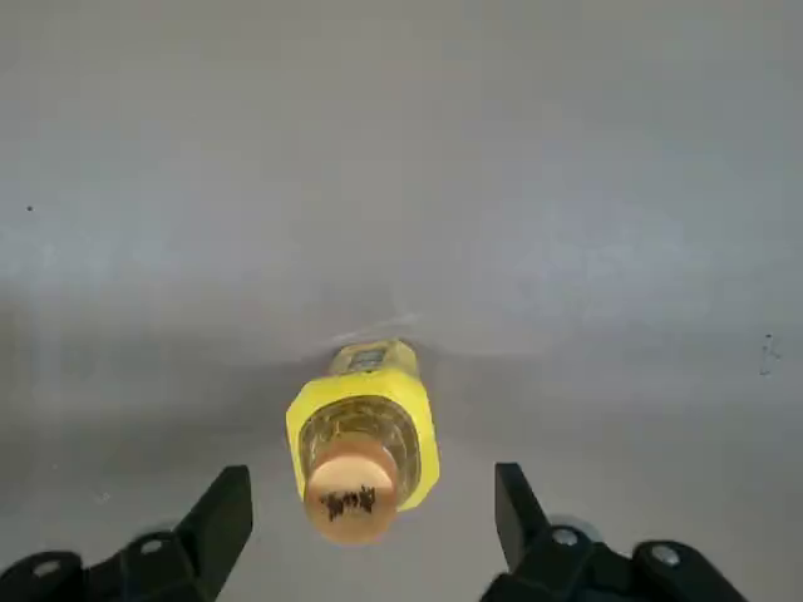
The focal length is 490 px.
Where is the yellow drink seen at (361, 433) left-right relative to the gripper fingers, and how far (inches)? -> 0.2 inches to the left, more or less.
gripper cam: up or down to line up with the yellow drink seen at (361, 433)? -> Up, as the camera sees it.
